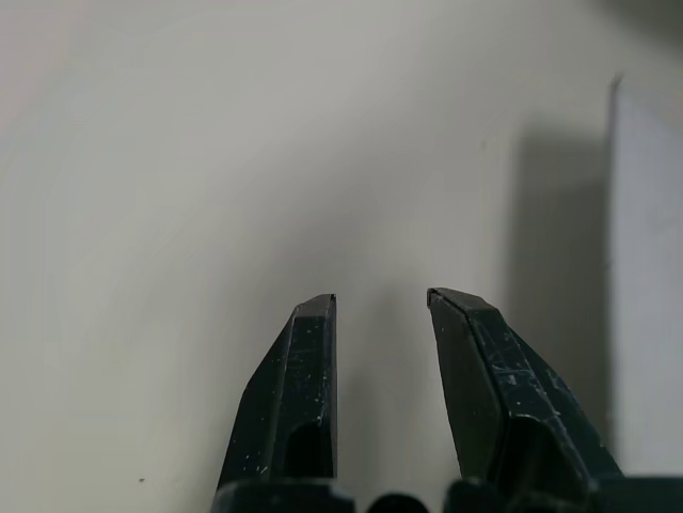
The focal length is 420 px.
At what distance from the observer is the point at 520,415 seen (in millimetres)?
60

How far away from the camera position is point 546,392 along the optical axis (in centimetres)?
6.3

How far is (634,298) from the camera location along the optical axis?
0.320 feet

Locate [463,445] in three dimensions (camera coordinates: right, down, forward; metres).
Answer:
(0.022, 0.034, 0.076)

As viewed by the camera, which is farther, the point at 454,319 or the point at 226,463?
the point at 454,319

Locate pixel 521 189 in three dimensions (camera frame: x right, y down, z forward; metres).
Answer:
(0.062, -0.024, 0.144)

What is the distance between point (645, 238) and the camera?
103 millimetres

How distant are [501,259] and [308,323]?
82mm

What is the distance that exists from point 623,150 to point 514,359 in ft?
0.257

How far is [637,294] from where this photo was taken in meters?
0.098

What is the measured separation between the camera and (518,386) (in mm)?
64

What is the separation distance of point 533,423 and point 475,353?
0.047 ft

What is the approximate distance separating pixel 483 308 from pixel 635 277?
48mm

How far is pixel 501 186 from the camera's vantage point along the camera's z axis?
147 millimetres

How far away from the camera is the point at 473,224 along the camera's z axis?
142mm

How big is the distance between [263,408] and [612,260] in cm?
9.0

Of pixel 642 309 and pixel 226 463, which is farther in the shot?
pixel 642 309

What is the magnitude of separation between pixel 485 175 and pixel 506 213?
1.6cm

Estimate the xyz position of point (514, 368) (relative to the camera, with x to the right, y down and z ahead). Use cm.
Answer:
(2.8, 1.7, 6.7)

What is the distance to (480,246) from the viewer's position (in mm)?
138
